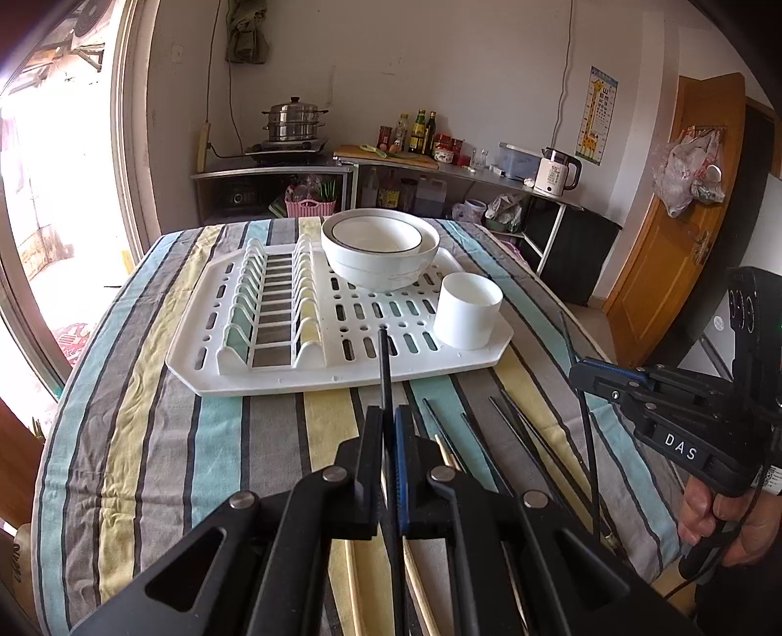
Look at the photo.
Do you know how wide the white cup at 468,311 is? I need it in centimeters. Best guess: 6.7 centimeters.
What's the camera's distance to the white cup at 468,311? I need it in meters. About 0.291 meters.
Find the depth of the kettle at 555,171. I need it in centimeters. Approximately 107.1 centimeters.
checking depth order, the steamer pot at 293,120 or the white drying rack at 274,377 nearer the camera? the white drying rack
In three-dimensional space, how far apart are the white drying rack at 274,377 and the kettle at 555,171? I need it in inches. About 56.5 inches, straight-line.
